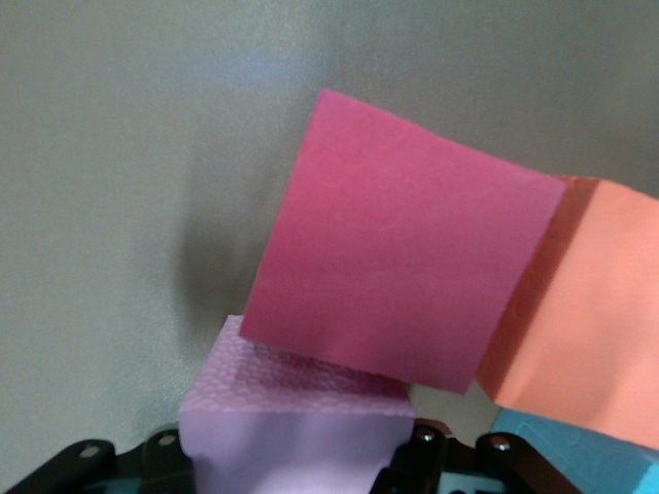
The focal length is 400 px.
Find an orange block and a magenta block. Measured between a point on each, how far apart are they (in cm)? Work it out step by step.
Orange block: at (587, 319), depth ≈ 10.0 cm
Magenta block: at (396, 243), depth ≈ 8.8 cm
Difference across the image ≈ 5.4 cm
Depth difference = 10.0 - 8.8 = 1.2 cm
Straight-line distance = sqrt(difference across the image^2 + depth difference^2) = sqrt(5.4^2 + 1.2^2) = 5.5 cm
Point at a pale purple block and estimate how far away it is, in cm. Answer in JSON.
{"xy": [300, 426], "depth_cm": 10.0}
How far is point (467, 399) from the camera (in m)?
0.174
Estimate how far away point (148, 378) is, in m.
0.161
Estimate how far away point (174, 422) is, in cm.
16.6
